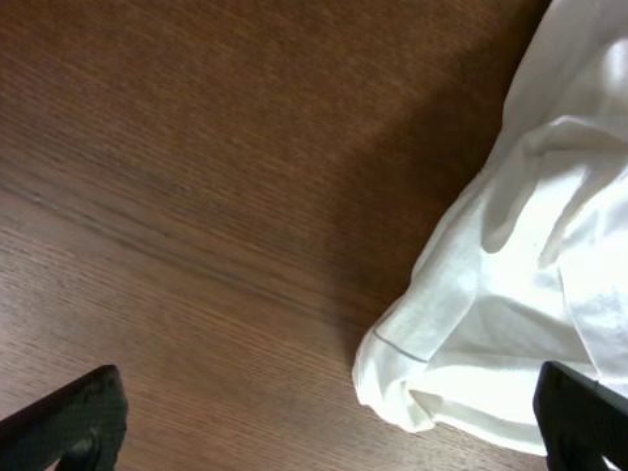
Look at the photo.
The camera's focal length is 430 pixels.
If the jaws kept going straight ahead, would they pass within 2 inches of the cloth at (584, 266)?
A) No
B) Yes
A) No
